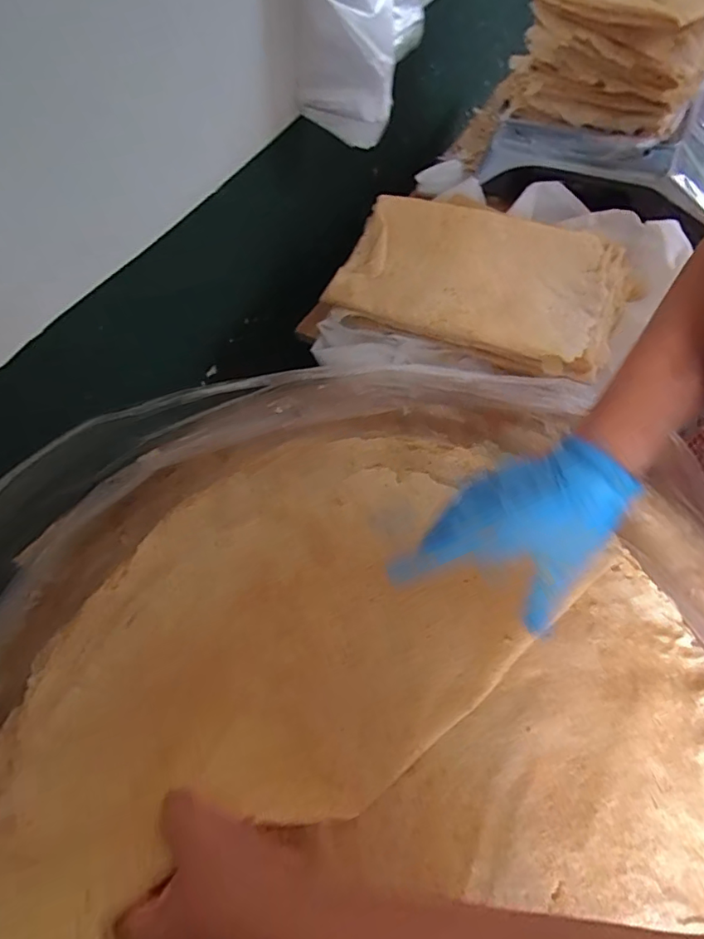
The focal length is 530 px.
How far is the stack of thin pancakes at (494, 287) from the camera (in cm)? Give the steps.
Edge pixels: (353, 248), (616, 324)
Physical span ≈ 31.7 cm
Span in pixels = √((616 − 353)² + (324 − 248)²) = 274 px
Depth = focal length × physical span ÷ span in pixels = 530 × 31.7 ÷ 274 = 61.3 cm
